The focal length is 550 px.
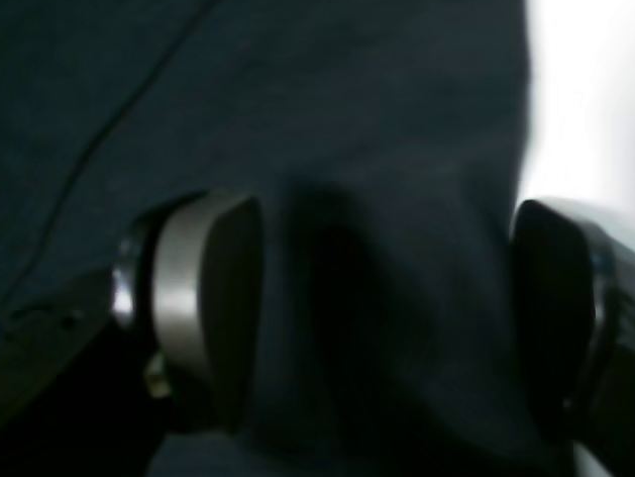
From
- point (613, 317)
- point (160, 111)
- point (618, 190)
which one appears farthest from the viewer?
point (160, 111)

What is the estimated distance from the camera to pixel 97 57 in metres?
0.155

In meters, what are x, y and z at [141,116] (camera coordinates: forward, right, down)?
(0.150, -0.044, -0.030)

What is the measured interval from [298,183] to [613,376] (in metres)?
0.074

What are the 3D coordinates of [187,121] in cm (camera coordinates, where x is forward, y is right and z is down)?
(14.2, -3.1, -2.8)

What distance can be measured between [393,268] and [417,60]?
40 mm

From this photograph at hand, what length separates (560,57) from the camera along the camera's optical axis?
0.104 m

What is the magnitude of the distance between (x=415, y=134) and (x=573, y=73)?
0.105ft

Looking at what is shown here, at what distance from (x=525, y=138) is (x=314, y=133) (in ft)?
0.143

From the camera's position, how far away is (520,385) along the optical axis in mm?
100

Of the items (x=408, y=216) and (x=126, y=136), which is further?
(x=126, y=136)

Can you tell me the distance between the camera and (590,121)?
0.333 ft

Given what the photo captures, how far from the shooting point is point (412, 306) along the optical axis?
10.8 cm

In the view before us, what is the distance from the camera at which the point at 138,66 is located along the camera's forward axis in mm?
148

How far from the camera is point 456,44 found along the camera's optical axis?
0.104 m

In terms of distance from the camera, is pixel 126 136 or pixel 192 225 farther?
pixel 126 136

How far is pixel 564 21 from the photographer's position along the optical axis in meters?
0.103

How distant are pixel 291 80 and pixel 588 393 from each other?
0.282 feet

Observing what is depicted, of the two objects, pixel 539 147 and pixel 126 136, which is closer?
pixel 539 147

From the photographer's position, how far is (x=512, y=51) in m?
0.108

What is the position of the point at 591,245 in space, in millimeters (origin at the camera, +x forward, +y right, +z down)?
(77, 40, 1)

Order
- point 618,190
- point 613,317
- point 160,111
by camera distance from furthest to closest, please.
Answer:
point 160,111
point 618,190
point 613,317
